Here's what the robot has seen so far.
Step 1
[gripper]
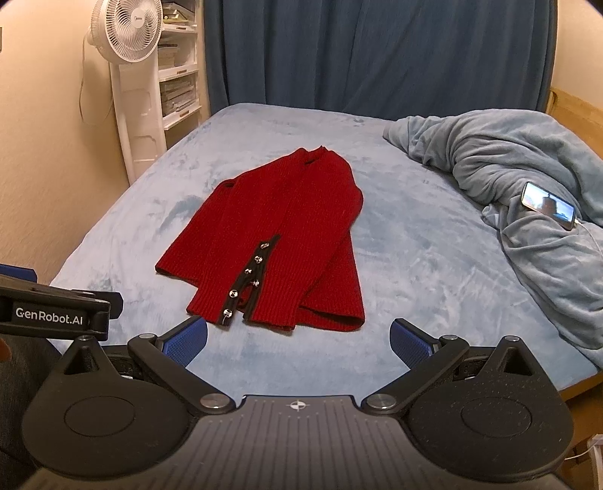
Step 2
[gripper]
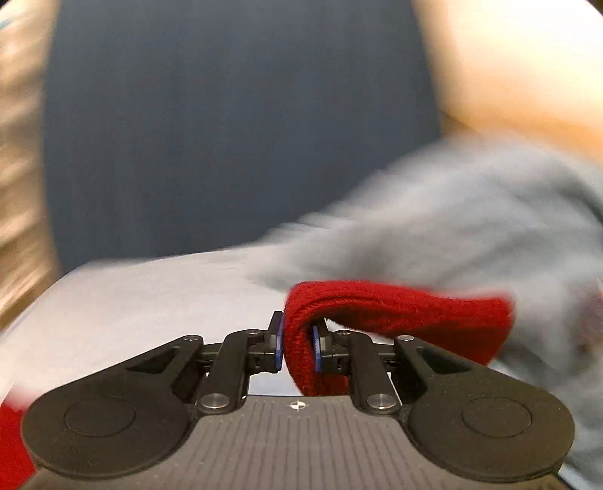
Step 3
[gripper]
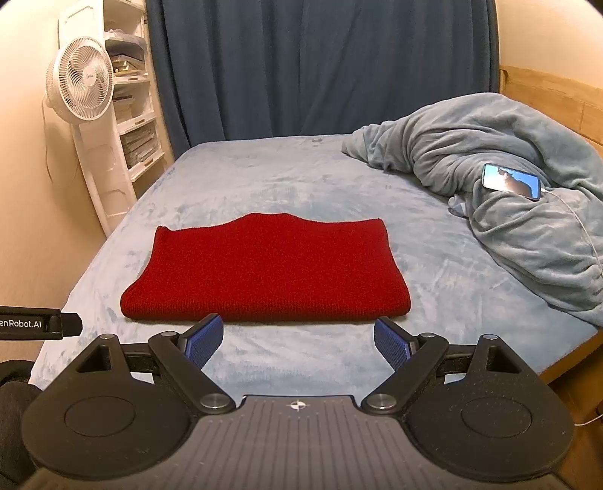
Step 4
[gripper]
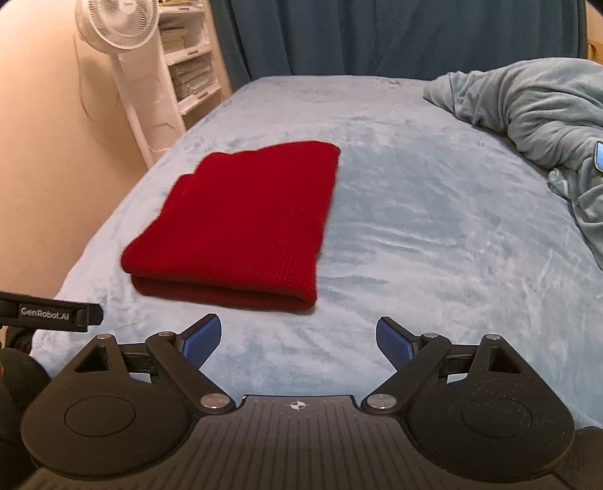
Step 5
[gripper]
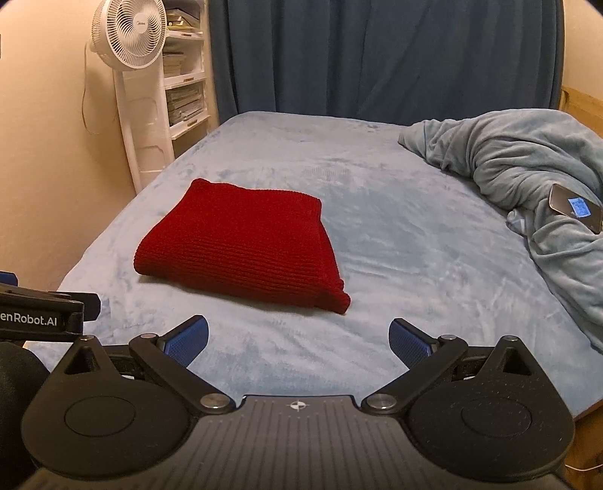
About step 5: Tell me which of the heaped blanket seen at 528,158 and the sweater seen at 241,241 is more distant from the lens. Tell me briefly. That's the heaped blanket.
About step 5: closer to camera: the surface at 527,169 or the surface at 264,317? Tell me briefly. Should be the surface at 264,317.
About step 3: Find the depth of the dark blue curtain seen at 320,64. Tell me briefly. Roughly 50.6 in from the viewpoint.
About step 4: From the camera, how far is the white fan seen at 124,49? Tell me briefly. Around 22.6 in.
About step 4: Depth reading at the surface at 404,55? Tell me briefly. Estimated at 41.9 in.
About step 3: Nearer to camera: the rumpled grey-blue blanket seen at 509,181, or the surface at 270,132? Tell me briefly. Closer: the rumpled grey-blue blanket seen at 509,181
